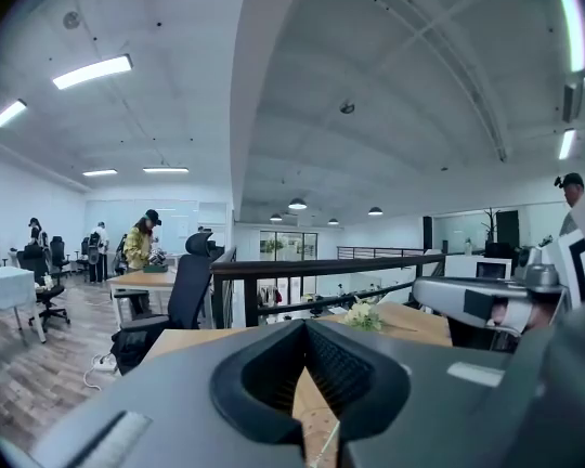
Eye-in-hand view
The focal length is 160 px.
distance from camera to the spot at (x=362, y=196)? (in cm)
708.4 cm

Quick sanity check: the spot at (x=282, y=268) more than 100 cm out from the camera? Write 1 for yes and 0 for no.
0

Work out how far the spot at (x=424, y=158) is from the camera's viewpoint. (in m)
3.703 m

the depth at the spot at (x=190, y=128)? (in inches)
127.5 in

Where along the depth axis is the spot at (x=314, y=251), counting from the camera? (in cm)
786.5 cm

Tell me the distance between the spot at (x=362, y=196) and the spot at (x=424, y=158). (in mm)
3467 mm

